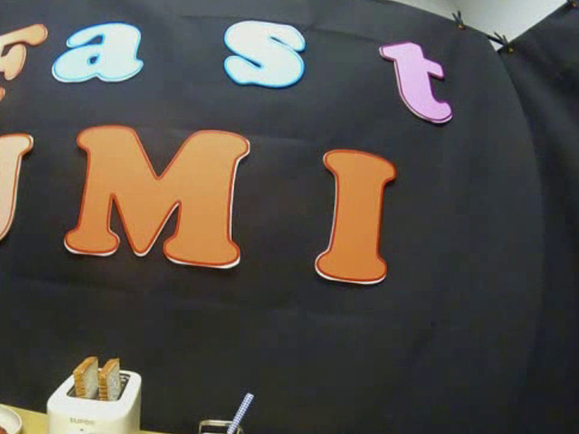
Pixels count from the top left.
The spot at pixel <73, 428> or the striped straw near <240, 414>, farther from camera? striped straw near <240, 414>
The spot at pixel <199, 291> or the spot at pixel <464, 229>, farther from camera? spot at pixel <464, 229>
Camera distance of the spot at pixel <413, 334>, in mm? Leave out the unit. 707
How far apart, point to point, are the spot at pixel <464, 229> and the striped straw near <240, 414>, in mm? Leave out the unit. 592
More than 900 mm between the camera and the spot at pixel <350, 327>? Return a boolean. False
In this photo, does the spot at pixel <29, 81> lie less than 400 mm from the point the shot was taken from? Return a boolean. False
